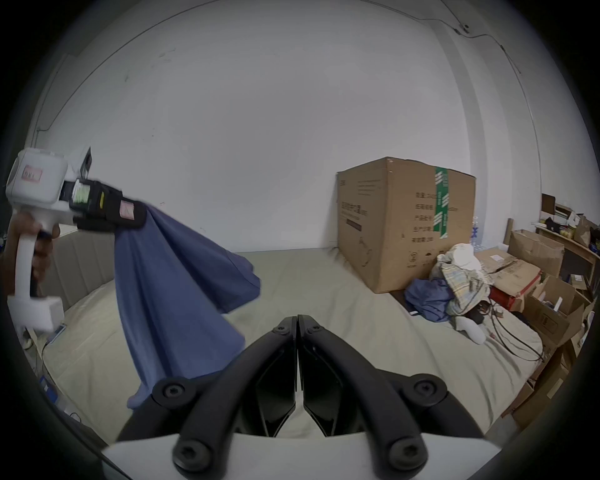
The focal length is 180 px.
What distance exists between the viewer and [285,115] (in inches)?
37.63

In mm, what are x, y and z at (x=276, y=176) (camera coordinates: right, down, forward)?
(-150, -402, 1067)

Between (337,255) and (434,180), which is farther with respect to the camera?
(337,255)

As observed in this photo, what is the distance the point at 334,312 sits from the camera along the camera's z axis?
0.536 metres

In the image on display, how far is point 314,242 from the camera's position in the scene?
120.6 centimetres

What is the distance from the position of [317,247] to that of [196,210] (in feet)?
2.907

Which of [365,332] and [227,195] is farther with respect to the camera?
[227,195]

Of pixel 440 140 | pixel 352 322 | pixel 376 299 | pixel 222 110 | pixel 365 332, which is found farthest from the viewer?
pixel 440 140

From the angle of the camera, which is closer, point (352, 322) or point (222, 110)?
point (352, 322)

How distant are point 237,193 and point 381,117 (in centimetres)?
114.6

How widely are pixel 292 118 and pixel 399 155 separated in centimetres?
79.9

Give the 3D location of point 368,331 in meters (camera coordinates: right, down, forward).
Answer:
(0.194, 0.258, 0.437)

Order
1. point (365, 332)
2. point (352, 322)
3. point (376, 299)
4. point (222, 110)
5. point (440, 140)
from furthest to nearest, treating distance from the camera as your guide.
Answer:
1. point (440, 140)
2. point (222, 110)
3. point (376, 299)
4. point (352, 322)
5. point (365, 332)

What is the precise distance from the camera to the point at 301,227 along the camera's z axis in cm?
116.9

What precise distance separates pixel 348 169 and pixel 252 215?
654 mm

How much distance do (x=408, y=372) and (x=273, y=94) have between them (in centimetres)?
147.1

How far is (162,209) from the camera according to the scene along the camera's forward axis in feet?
3.433

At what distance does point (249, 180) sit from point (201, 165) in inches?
14.37

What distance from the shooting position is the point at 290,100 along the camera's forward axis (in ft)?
3.034

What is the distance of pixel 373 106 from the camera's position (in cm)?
95.3

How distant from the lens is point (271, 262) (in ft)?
3.141

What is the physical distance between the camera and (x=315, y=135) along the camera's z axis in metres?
1.007

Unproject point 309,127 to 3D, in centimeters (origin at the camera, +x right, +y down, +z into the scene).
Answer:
(5.9, -72.4, 99.0)
